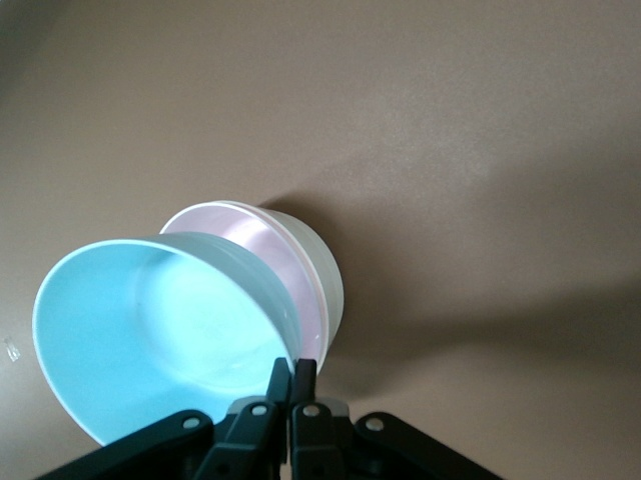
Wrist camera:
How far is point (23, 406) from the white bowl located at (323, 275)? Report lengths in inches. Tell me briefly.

About 18.4 inches.

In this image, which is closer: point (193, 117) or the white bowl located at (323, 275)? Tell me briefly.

The white bowl located at (323, 275) is nearer.

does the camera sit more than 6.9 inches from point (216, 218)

yes

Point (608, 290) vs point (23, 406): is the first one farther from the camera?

no

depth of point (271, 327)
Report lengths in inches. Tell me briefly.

Point (271, 327) sits about 5.6 inches away.

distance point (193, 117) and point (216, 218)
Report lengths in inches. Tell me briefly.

That's roughly 3.2 inches.

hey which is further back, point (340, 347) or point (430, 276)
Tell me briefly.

Point (340, 347) is the more distant one.

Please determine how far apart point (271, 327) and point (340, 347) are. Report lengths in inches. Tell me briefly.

Approximately 4.5 inches.

